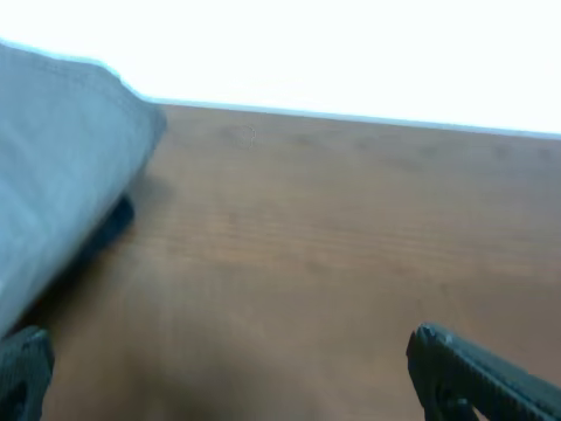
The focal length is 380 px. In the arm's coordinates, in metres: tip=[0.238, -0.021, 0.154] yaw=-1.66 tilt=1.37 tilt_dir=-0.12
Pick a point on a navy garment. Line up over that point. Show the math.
Navy garment: pixel (115, 222)
Where the gripper would land: below the image
Error right in the image ~ -0.088 m
Error up in the image ~ 0.219 m
Image right, in the arm's axes = (cos(yaw), sin(yaw)) = (cos(-1.66), sin(-1.66)) = (-0.089, -0.996)
Image up, in the arm's axes = (-sin(yaw), cos(yaw)) = (0.996, -0.089)
Move = error right * image right + error up * image up = -0.088 * (-0.089, -0.996) + 0.219 * (0.996, -0.089) = (0.226, 0.068) m
New position = tip + move = (0.238, -0.021) + (0.226, 0.068) = (0.464, 0.047) m
Length of the move = sqrt(0.226**2 + 0.068**2) = 0.236 m
Lined up before moving (within 0.02 m)? 0.236 >= 0.02, so no
